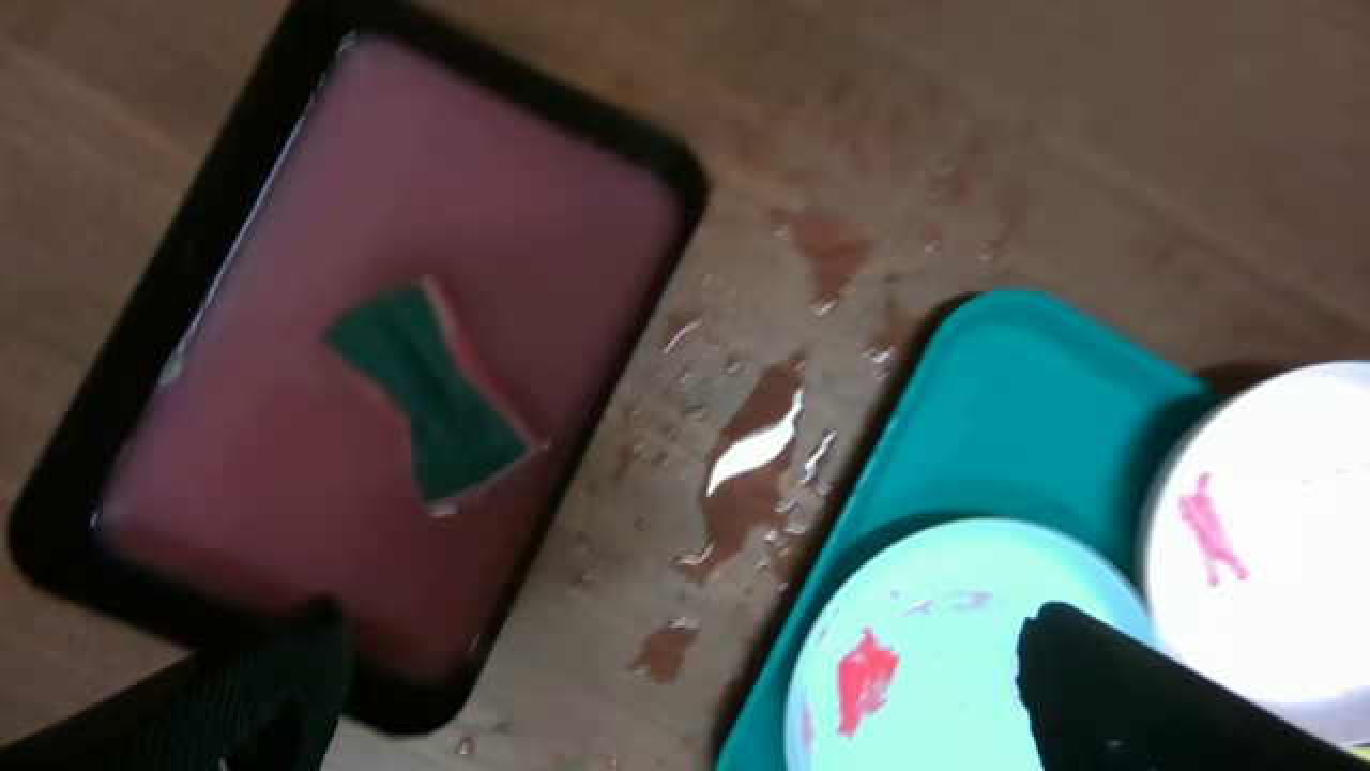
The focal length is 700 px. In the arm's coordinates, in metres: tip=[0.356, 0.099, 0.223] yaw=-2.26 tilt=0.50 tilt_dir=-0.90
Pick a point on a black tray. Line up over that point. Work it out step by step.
Black tray: pixel (683, 176)
Where the gripper would land: (628, 476)
Offset right in the image: about 0.022 m
Offset up in the image: about 0.135 m
Image right, in the arm's axes = (cos(yaw), sin(yaw)) = (cos(-2.26), sin(-2.26)) = (-0.636, -0.772)
Image up, in the arm's axes = (-sin(yaw), cos(yaw)) = (0.772, -0.636)
Move = offset right * image right + offset up * image up = 0.022 * (-0.636, -0.772) + 0.135 * (0.772, -0.636) = (0.090, -0.103) m
New position = tip + move = (0.356, 0.099) + (0.090, -0.103) = (0.446, -0.004) m
Length of the move = sqrt(0.090^2 + (-0.103)^2) = 0.137 m
Lined up before the move (within 0.02 m)? 0.137 >= 0.02, so no
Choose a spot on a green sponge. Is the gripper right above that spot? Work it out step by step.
Green sponge: pixel (429, 386)
Where the gripper would land: (628, 476)
Offset right in the image: about -0.084 m
Offset up in the image: about 0.040 m
Image right, in the arm's axes = (cos(yaw), sin(yaw)) = (cos(-2.26), sin(-2.26)) = (-0.636, -0.772)
Image up, in the arm's axes = (-sin(yaw), cos(yaw)) = (0.772, -0.636)
Move = offset right * image right + offset up * image up = -0.084 * (-0.636, -0.772) + 0.040 * (0.772, -0.636) = (0.084, 0.039) m
New position = tip + move = (0.356, 0.099) + (0.084, 0.039) = (0.440, 0.138) m
Length of the move = sqrt(0.084^2 + 0.039^2) = 0.093 m
Lined up (within 0.02 m)? 0.093 >= 0.02, so no
